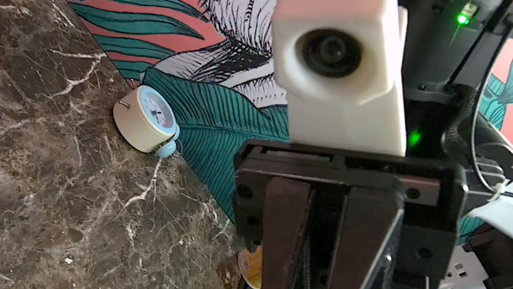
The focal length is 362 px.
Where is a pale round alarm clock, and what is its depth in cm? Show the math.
Position in the image: (147, 118)
Endpoints: (127, 142), (170, 107)
Size in the image = sqrt((170 - 127)**2 + (142 - 107)**2) = 55 px
Real size ~ 8.6 cm
Depth = focal length * real size / size in the image = 362 * 8.6 / 55 = 56.6 cm
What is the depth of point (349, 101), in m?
0.114
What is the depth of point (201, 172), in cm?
75.5
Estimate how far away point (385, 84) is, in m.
0.104
